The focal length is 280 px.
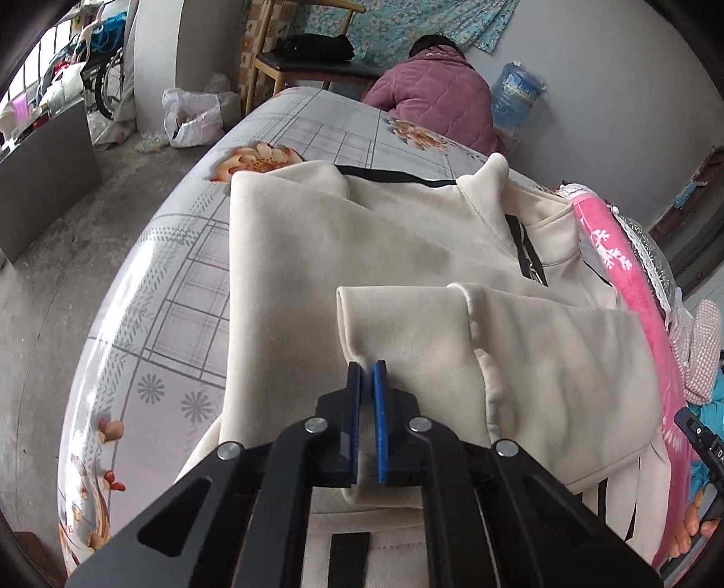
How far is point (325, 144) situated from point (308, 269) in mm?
177

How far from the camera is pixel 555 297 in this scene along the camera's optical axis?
209 mm

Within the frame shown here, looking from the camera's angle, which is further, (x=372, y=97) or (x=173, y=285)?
(x=372, y=97)

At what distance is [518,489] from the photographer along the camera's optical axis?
4.9 centimetres

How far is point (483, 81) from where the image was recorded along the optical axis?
0.599 m

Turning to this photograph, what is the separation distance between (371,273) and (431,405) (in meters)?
0.077

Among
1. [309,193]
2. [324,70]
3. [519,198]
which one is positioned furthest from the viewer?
[324,70]

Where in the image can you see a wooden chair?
[299, 67]

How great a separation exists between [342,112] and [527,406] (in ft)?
1.238

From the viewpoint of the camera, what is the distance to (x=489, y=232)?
0.726 ft

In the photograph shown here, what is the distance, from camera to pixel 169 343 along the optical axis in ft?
0.365

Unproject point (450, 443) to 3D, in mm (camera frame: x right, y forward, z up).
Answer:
(24, 68, -39)

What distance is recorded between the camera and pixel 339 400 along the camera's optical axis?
0.092 meters

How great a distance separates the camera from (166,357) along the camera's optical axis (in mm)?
108

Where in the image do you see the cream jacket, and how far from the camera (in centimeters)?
(362, 234), 16.2 centimeters

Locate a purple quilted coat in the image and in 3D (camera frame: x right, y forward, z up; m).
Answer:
(434, 95), at (0.204, 0.603, 0.589)

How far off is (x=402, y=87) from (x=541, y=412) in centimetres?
86.2

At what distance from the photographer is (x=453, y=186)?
22.5 cm

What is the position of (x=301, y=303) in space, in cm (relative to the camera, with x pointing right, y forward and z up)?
(-2.8, 12.6, 0.0)

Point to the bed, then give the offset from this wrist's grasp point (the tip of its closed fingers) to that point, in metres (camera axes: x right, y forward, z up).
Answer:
(172, 290), offset (-0.102, -0.006, 0.042)

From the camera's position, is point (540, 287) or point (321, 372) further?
point (540, 287)

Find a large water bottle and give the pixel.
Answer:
[517, 97]
